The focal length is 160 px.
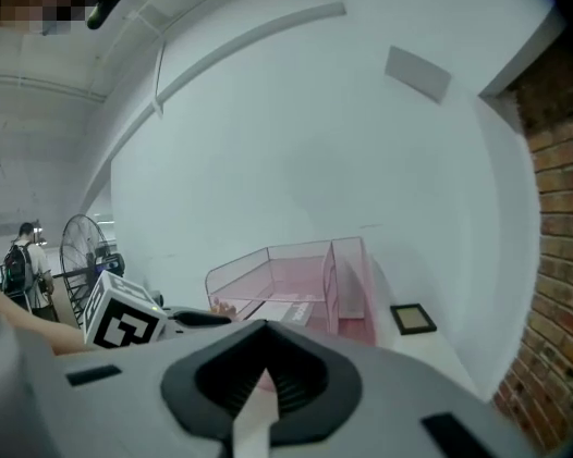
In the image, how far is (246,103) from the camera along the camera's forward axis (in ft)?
2.01

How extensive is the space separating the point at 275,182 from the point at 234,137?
0.28 meters

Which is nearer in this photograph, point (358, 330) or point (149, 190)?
point (358, 330)

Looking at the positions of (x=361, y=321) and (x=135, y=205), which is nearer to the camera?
(x=361, y=321)

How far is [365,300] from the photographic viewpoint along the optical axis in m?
0.48

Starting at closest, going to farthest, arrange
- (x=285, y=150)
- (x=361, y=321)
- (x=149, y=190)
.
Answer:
(x=361, y=321) → (x=285, y=150) → (x=149, y=190)

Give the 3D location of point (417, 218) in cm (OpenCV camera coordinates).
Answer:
(42.0, -4.1, 45.7)

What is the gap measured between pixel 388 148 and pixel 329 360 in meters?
0.61

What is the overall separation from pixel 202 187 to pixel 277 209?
0.39 meters

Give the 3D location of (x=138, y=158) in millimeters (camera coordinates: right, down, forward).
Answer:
(-1063, -547, 898)

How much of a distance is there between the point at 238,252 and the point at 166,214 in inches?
21.16

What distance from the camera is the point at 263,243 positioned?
623 millimetres

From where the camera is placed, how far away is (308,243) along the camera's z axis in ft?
1.77

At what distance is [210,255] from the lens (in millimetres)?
710

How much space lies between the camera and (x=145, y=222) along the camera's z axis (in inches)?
34.96

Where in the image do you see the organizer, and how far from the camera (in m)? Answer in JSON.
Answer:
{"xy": [294, 281], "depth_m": 0.553}

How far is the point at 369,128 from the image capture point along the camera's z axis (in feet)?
1.59

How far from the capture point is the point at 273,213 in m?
0.60
